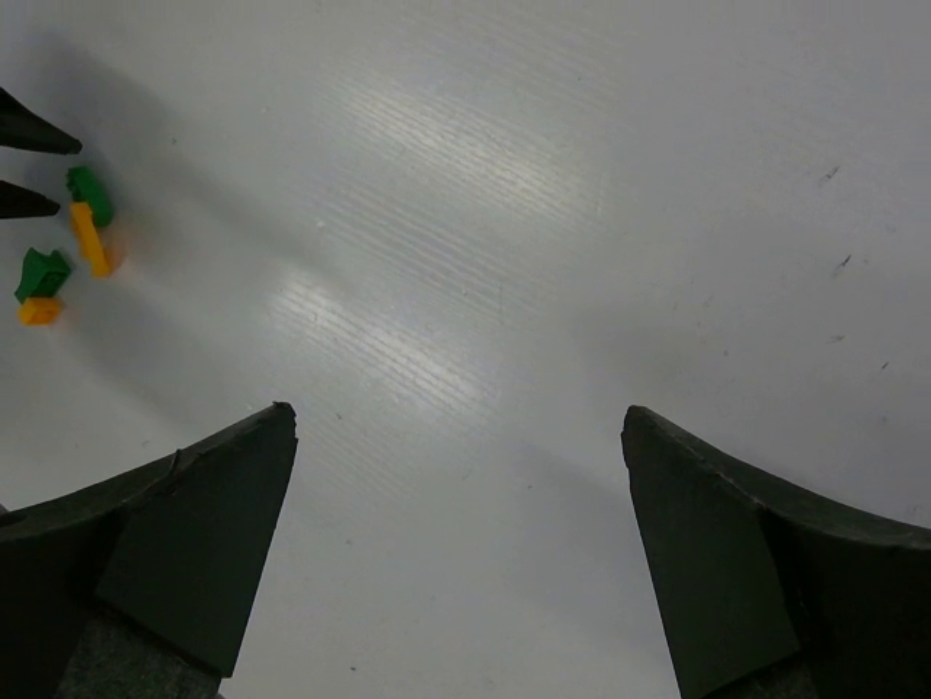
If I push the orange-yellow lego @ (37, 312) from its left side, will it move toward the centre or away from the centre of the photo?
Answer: toward the centre
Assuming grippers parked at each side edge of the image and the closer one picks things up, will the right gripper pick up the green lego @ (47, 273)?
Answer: no
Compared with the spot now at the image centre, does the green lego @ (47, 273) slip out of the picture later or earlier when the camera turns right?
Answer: earlier
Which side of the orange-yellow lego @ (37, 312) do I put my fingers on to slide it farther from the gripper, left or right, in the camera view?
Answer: right
